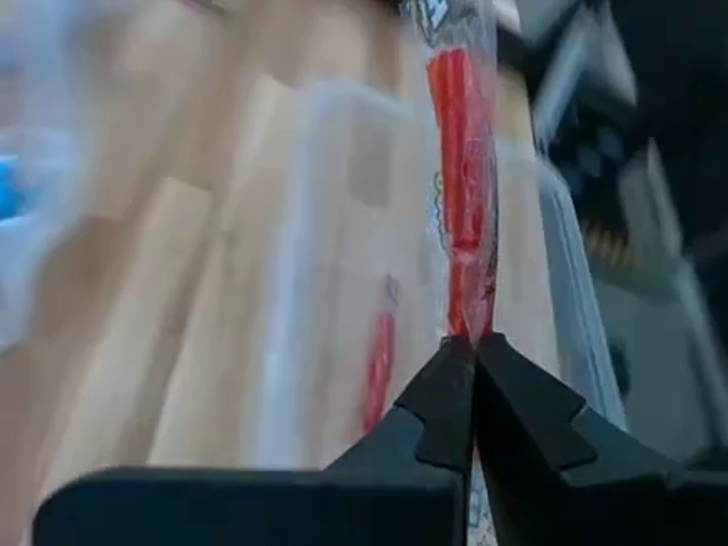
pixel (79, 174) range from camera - 37.7cm
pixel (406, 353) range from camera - 41.8cm
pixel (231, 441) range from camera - 33.7cm
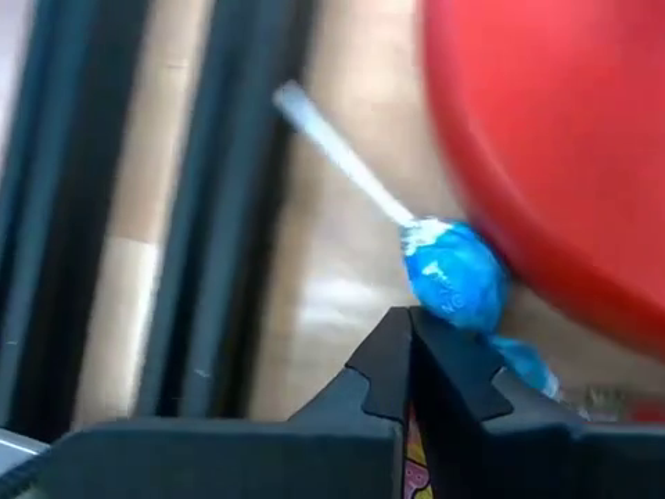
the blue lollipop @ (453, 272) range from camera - 8.6cm
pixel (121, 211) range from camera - 12.8cm
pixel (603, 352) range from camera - 9.1cm
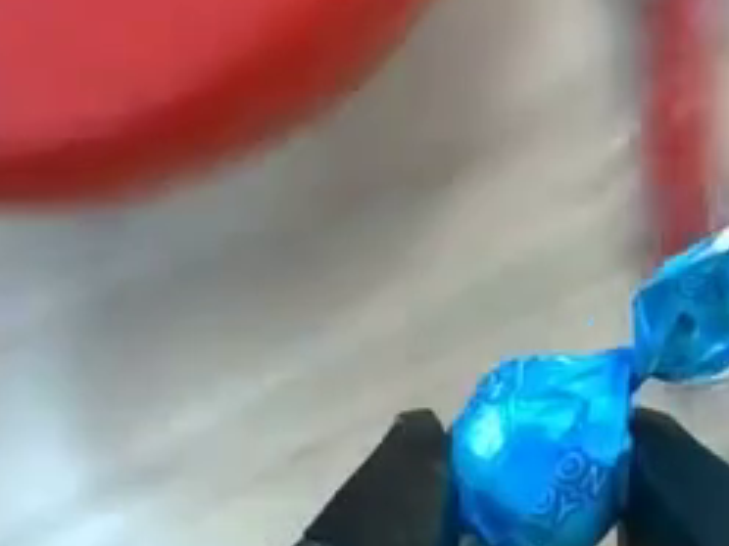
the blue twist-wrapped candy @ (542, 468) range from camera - 8.4cm
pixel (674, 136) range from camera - 13.4cm
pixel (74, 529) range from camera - 14.4cm
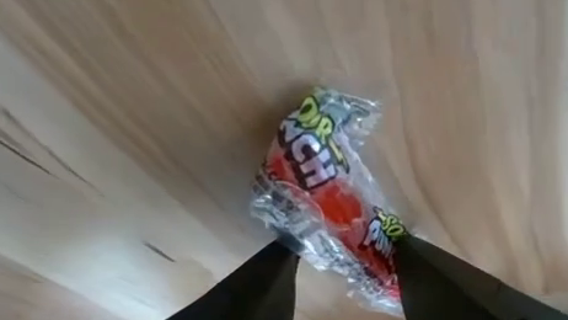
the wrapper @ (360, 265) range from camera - 9.6cm
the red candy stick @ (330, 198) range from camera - 8.1cm
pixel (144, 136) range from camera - 8.4cm
